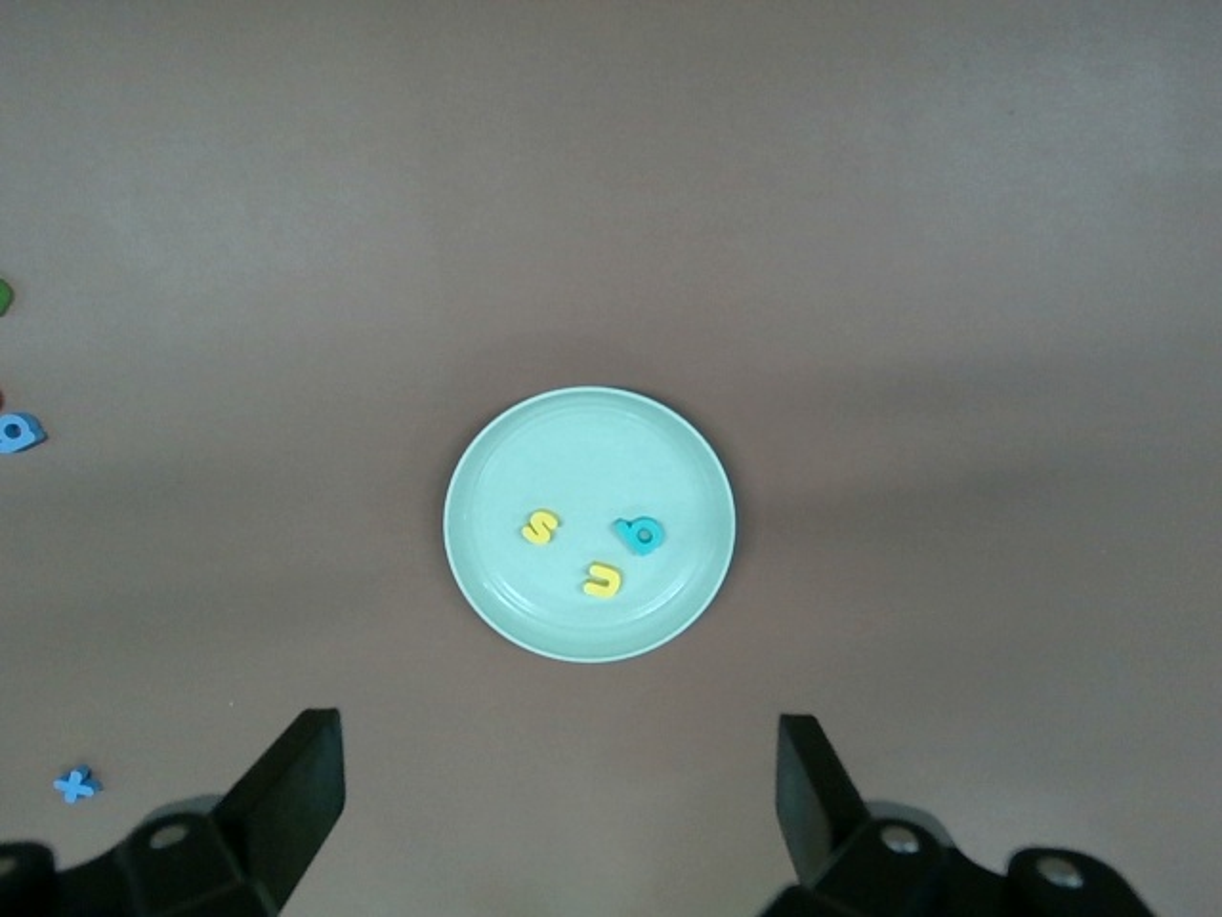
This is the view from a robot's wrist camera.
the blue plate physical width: 20 centimeters
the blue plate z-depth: 52 centimeters
